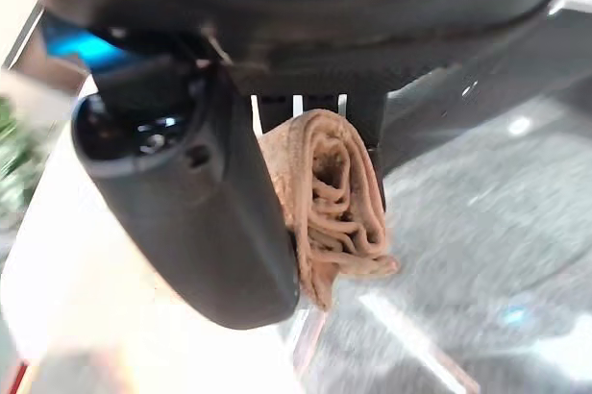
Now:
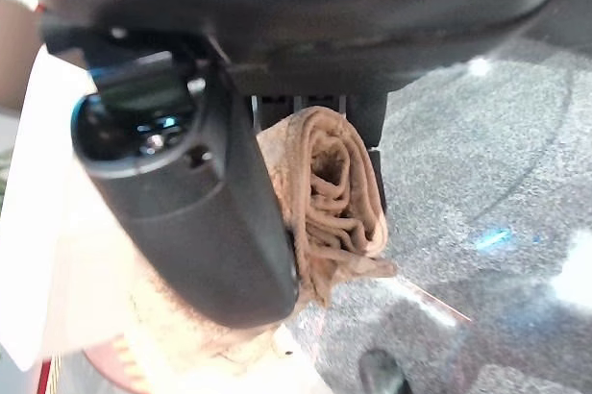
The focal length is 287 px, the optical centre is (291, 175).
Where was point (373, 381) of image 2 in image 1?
out of view
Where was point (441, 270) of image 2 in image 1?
[462, 333]
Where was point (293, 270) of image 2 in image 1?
on the gripper
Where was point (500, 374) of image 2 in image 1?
out of view
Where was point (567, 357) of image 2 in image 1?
out of view
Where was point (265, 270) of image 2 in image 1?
on the gripper
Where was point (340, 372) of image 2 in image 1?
out of view
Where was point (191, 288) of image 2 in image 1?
on the gripper
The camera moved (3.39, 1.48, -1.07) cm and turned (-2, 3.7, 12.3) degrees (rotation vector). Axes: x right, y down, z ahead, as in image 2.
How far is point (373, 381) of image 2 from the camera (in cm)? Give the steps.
Match in image 1: out of view, so can't triangulate
Estimated depth: about 56.9 cm
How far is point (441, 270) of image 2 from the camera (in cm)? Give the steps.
Match in image 1: (462, 333)
Lens distortion: small
With the camera's turn undone = (462, 333) rotated by (2, -3.7, -12.3) degrees = (462, 279)
Shift in x = 462 - 441 = 21 px
Pixels from centre = 462 - 291 = 171 px
Depth = (focal length * move right - pixels from centre * move ahead) / shift = (287 * 3.39 - 171 * (-1.07)) / 21 = (972.93 - (-182.97)) / 21 = 1155.9 / 21 = 55.0 cm
